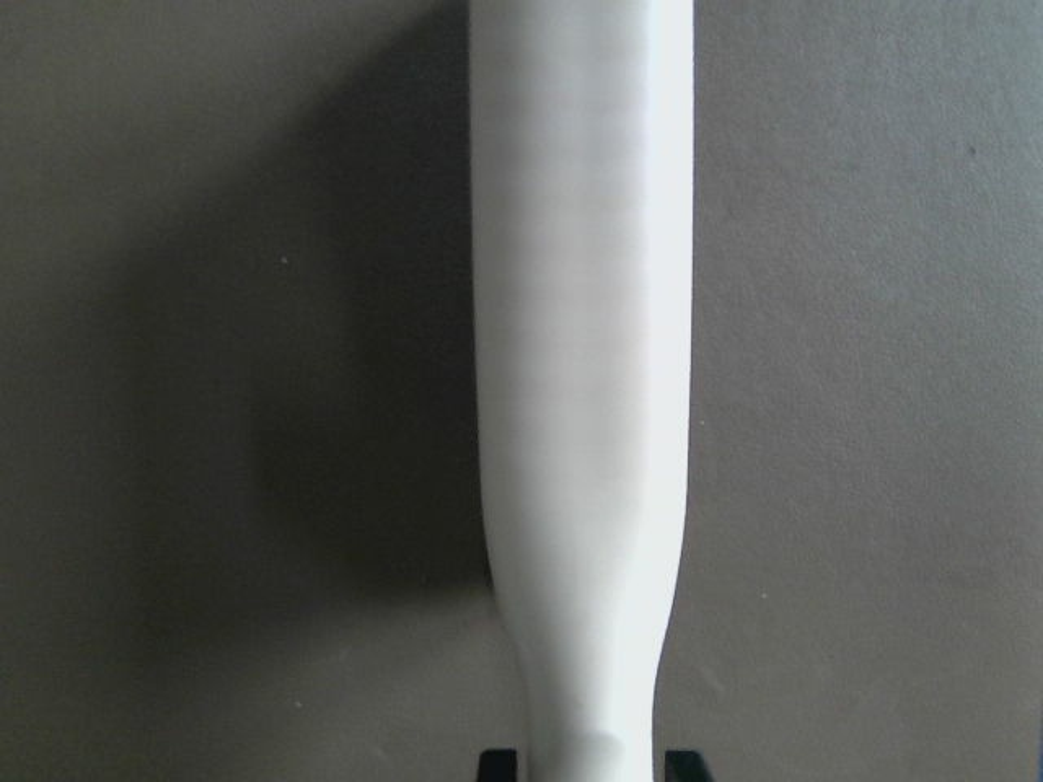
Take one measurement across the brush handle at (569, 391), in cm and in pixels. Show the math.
Actual size: about 3.3 cm
Edges: (478, 391), (688, 391)
Size in the image = 688 - 478 = 210 px
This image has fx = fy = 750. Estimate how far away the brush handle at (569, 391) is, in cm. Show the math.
Distance = focal length * actual size / size in the image = 750 * 3.3 / 210 = 11.8 cm
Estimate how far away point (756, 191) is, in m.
0.191
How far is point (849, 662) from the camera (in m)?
0.203
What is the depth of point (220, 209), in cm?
19.1
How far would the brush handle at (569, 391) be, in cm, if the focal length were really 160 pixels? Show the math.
Distance = focal length * actual size / size in the image = 160 * 3.3 / 210 = 2.5 cm
